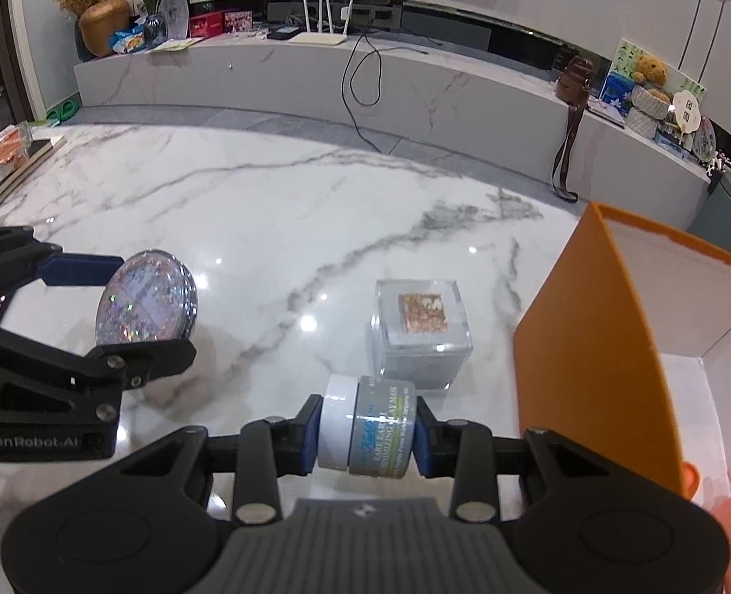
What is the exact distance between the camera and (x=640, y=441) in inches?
3.68

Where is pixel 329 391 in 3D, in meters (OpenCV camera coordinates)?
(-0.011, 0.030, 0.117)

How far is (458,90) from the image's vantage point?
1.042 metres

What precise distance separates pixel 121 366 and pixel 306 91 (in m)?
1.371

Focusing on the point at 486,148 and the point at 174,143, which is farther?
the point at 486,148

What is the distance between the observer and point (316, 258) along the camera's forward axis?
277 millimetres

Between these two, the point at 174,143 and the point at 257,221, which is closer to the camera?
the point at 257,221

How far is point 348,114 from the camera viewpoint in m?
1.245

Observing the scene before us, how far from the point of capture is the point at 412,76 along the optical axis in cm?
106.4

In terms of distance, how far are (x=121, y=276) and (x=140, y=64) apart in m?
1.886

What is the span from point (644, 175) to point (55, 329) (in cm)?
144.0

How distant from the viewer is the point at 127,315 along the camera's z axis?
16.0 centimetres

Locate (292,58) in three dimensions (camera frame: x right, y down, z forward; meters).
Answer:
(-0.264, -0.868, 1.141)

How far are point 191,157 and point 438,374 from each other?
0.356 m

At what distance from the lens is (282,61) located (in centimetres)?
115.9

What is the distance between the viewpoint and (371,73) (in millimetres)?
1098

